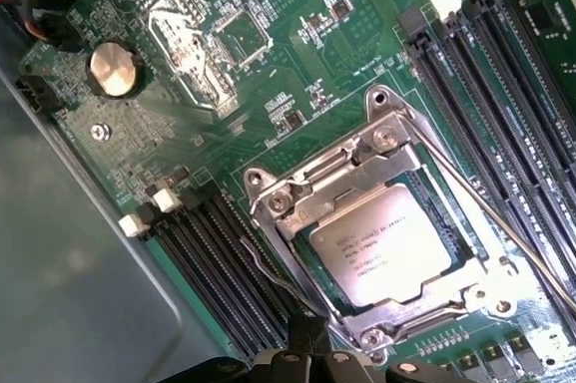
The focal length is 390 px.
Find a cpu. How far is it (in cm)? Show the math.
Location: (381, 246)
Endpoints: (335, 280), (431, 222)
Size in pixels = √((431 - 335)² + (280 - 222)²) = 112 px
Actual size ≈ 4.3 cm
Distance from the camera = focal length · actual size / size in pixels = 390 · 4.3 / 112 = 15.0 cm
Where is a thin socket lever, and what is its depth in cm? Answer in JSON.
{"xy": [495, 217], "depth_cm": 14.2}
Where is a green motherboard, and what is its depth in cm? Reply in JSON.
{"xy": [259, 94], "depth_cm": 14.9}
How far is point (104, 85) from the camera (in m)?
0.156
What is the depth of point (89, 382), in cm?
12.8
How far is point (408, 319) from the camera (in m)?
0.158
